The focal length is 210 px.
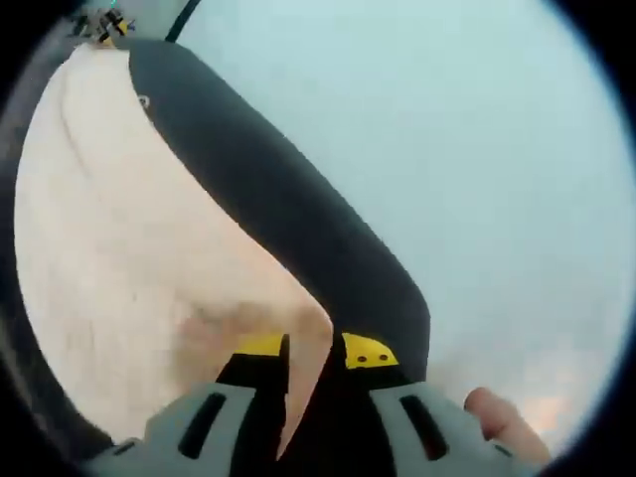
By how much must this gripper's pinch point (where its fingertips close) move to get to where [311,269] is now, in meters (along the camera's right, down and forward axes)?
(-0.017, -0.024, 0.075)

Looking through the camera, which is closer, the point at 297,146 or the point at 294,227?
the point at 294,227

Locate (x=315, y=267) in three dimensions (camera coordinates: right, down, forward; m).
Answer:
(-0.002, 0.030, 0.209)

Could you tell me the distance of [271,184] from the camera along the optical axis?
9.86 inches

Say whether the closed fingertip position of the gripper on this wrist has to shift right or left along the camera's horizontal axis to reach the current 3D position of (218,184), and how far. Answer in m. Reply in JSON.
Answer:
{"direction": "left", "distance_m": 0.111}

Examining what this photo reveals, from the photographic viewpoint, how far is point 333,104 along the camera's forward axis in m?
0.324

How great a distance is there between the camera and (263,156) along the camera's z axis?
0.920 feet

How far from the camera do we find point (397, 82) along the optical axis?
259 millimetres

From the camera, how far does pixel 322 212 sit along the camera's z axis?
28.7 cm

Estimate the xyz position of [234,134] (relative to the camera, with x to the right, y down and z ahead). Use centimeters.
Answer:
(-12.3, -15.3, 26.8)

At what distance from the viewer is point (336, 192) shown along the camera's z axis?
0.365 meters

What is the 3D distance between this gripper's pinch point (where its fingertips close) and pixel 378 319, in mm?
116

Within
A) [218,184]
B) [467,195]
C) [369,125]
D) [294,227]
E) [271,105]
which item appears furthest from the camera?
[271,105]

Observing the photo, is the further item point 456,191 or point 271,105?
point 271,105

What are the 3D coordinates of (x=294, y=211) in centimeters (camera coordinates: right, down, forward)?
(-2.6, -3.2, 24.6)

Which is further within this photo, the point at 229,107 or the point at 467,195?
the point at 229,107

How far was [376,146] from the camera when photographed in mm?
319

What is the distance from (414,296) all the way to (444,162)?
0.743 feet

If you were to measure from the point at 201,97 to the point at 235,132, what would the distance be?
5.17 inches

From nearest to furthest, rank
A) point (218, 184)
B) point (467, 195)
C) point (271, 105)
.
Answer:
1. point (218, 184)
2. point (467, 195)
3. point (271, 105)

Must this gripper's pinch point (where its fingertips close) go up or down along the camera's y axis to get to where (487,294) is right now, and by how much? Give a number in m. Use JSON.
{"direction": "down", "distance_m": 0.052}

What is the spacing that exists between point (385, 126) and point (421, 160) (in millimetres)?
82

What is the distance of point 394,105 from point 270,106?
25.5 cm

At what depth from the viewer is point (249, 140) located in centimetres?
28.5

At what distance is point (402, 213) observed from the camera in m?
0.336

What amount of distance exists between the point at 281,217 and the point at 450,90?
32.8cm

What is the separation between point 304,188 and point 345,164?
0.107m
